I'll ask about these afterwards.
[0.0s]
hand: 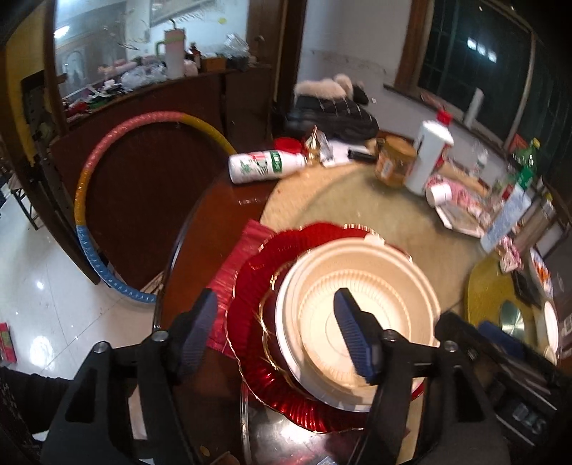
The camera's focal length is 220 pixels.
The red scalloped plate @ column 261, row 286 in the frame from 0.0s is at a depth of 18 centimetres.
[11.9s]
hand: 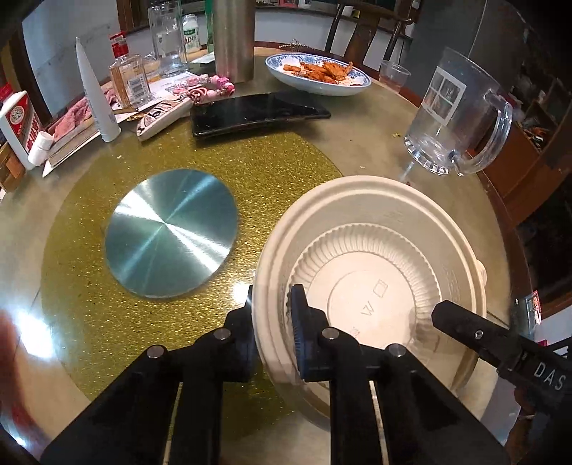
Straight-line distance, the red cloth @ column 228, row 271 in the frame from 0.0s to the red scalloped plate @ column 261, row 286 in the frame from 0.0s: 9 centimetres.
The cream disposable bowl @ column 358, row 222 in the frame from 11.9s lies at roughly 14 centimetres from the camera.
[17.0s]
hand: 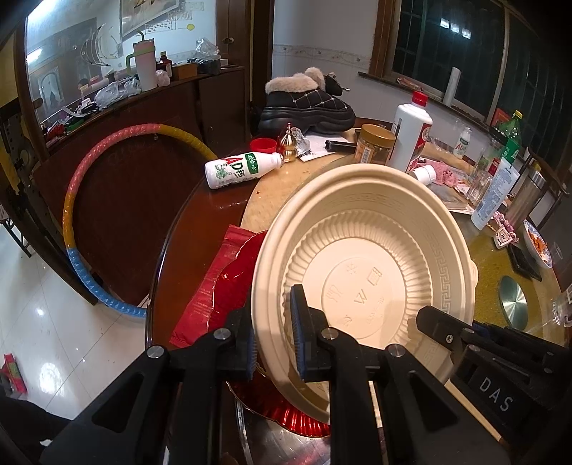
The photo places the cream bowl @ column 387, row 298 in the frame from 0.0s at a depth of 19 centimetres.
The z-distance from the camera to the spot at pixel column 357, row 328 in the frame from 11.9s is 13 centimetres.
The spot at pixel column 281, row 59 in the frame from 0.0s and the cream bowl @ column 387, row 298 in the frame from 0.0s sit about 170 centimetres from each other.
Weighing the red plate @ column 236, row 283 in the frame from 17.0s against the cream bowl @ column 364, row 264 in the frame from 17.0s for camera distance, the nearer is the cream bowl.
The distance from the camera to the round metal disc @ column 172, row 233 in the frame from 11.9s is 16 centimetres.
